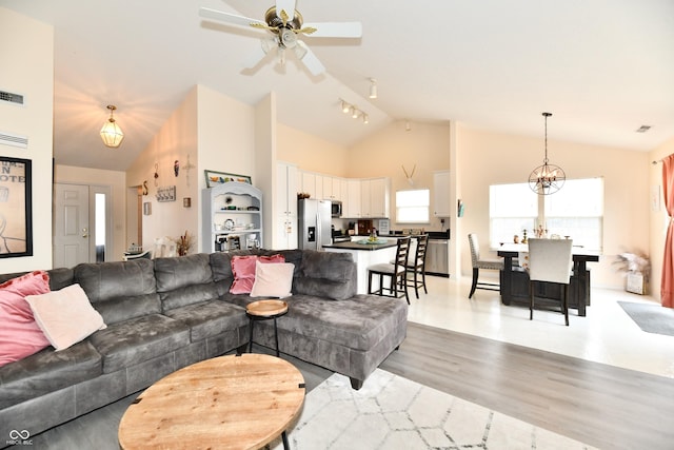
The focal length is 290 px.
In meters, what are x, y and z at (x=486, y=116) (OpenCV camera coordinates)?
(2.61, -1.90, 5.12)

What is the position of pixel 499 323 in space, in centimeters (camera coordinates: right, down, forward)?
(205, 123, 368)

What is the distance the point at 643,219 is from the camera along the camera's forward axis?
16.3ft

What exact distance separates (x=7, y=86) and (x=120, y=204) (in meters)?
4.27

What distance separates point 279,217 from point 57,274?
138 inches

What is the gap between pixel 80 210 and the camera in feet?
20.2

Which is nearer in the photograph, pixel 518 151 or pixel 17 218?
pixel 17 218

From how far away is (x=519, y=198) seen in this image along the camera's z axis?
6.15m

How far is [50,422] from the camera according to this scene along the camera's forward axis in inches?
69.5

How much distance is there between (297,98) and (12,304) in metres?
5.09

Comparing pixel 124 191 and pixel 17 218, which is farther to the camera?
pixel 124 191

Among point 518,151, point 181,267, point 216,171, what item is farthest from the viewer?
point 518,151

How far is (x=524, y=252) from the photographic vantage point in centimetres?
424

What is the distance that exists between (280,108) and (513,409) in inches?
231

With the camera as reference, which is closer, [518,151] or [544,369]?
[544,369]

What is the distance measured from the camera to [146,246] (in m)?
5.88

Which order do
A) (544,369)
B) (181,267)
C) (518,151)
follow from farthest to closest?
1. (518,151)
2. (181,267)
3. (544,369)

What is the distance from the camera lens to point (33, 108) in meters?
3.01

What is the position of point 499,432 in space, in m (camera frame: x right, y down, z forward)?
(1.01, 1.28, 1.81)

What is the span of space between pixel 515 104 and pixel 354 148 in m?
4.93

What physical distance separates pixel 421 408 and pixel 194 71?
5.13 m

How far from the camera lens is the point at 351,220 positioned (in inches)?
334

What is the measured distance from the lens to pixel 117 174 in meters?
6.61
